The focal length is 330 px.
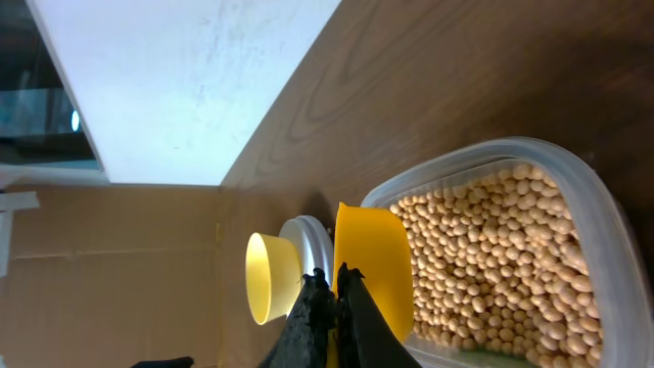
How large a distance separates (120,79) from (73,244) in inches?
26.82

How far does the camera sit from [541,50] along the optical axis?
205 mm

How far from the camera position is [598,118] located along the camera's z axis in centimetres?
17.8

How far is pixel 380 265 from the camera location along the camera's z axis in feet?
0.377

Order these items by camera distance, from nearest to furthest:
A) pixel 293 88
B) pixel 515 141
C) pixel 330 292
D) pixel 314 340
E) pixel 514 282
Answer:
pixel 314 340 → pixel 330 292 → pixel 515 141 → pixel 514 282 → pixel 293 88

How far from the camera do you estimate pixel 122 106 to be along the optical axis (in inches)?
25.84

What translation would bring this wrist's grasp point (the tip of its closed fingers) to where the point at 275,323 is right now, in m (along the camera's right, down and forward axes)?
(-0.090, 0.229, 0.523)

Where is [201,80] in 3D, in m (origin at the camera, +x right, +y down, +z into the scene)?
(-0.216, -0.180, 0.586)

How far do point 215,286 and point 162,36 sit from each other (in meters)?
0.872

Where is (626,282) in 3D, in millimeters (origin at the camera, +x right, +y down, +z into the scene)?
(101, 34, 110)

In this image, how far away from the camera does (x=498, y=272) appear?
0.180 meters

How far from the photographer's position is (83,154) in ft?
3.271

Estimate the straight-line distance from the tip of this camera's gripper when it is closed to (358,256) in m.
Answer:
0.025

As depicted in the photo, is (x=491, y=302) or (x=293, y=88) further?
(x=293, y=88)

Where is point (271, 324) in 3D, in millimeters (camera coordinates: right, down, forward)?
(-102, 276, 641)

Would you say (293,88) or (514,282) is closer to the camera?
(514,282)

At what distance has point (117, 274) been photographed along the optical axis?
101.1 centimetres

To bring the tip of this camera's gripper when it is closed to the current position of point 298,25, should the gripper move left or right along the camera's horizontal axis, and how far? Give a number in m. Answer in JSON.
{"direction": "left", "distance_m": 0.036}

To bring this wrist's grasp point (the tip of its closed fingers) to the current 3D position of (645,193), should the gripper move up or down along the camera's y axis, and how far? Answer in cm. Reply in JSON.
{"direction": "up", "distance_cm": 2.9}

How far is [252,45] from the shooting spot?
1.671ft

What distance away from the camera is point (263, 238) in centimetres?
43.0

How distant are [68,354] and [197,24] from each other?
99.3 cm

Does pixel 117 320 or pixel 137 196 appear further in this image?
pixel 137 196

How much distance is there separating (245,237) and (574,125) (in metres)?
0.751

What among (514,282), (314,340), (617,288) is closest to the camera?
(314,340)

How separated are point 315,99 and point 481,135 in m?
0.303
